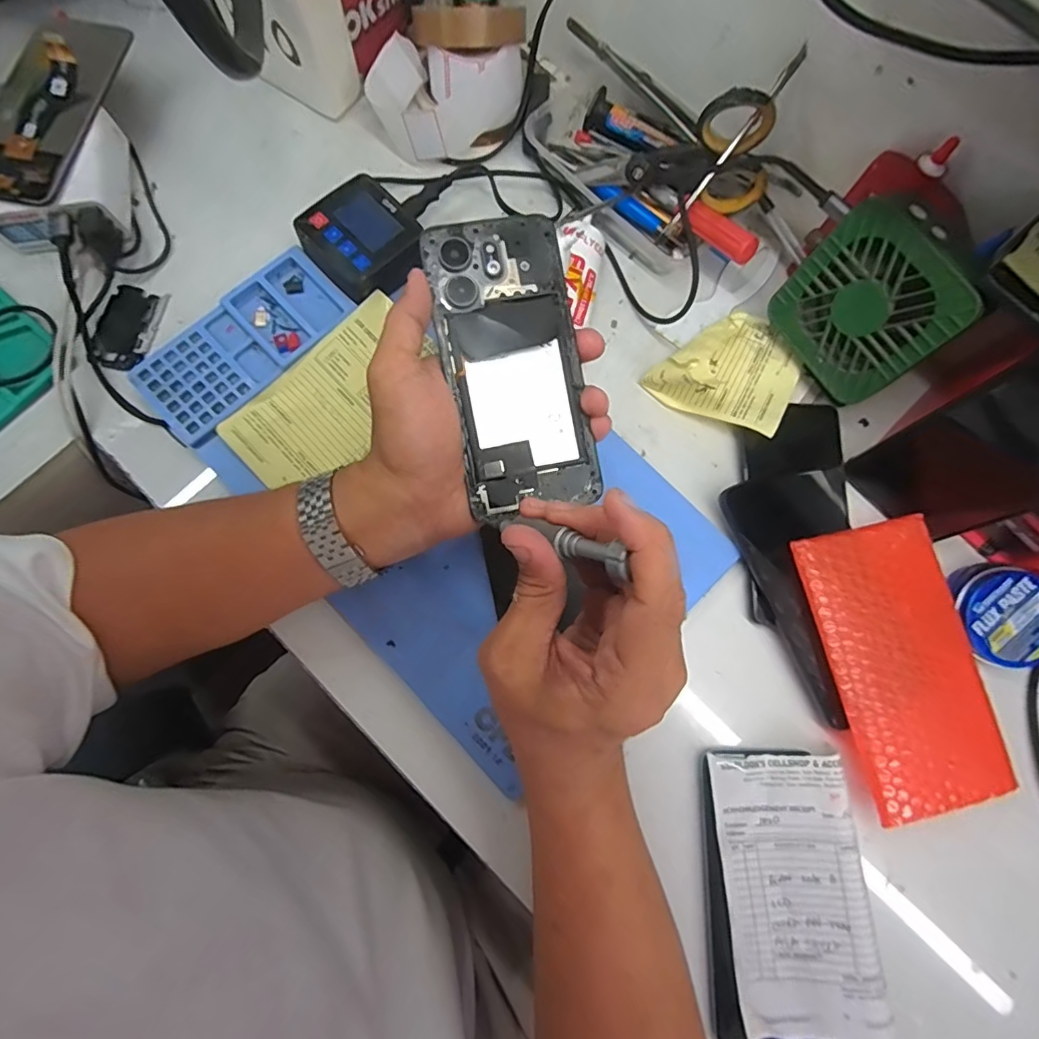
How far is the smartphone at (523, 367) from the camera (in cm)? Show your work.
Opposite edges: (458, 224), (512, 516)
True size across the view ≈ 16.5 cm
Size in the image = √((512 - 458)² + (516 - 224)²) = 297 px
Focal length ≈ 530 px
Distance from the camera = focal length × true size / size in the image = 530 × 16.5 / 297 = 29.4 cm
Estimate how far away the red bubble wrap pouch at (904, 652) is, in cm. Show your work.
Opposite edges: (858, 528), (948, 813)
True size across the view ≈ 18.7 cm
Size in the image = √((948 - 858)² + (813 - 528)²) = 299 px
Distance from the camera = focal length × true size / size in the image = 530 × 18.7 / 299 = 33.1 cm
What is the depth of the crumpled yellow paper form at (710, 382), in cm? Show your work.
Opposite edges: (643, 375), (775, 433)
True size across the view ≈ 10.3 cm
Size in the image = √((775 - 643)² + (433 - 375)²) = 144 px
Distance from the camera = focal length × true size / size in the image = 530 × 10.3 / 144 = 37.9 cm
